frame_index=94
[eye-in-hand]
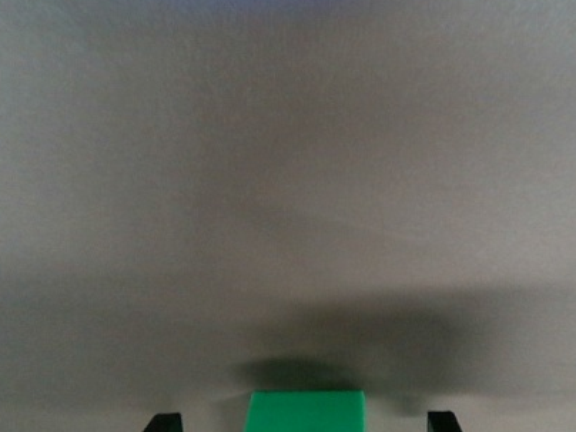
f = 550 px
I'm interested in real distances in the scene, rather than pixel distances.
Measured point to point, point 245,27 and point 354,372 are 10 centimeters apart.
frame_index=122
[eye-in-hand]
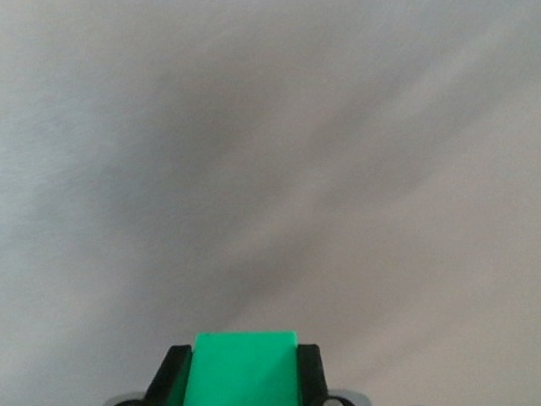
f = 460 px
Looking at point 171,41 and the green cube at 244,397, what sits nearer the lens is the green cube at 244,397.
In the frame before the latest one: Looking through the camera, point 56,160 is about 14 centimeters away.
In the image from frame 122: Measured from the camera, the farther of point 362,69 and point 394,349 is point 394,349.
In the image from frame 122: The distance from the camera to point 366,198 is 24 centimeters.
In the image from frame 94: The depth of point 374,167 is 13 centimeters.
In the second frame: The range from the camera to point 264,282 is 27 centimeters.
